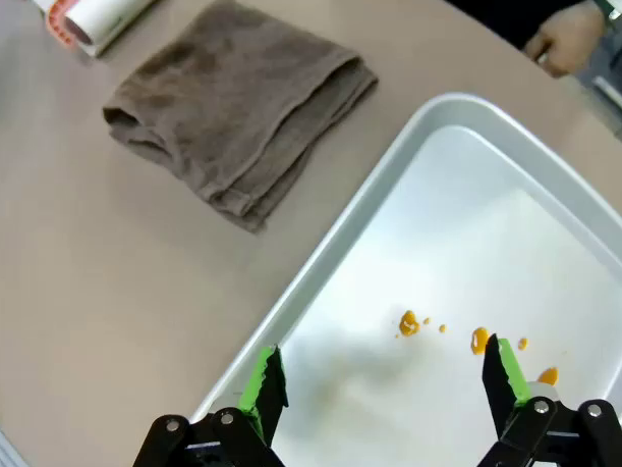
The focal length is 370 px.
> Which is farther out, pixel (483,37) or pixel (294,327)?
Pixel (483,37)
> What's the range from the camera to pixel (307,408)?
22.9 cm
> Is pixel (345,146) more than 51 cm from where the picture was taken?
No
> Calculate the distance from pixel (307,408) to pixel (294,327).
5.6 cm
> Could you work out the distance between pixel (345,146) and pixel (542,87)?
19.8 cm
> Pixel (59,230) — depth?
25.6 cm
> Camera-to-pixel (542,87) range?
27.5 cm
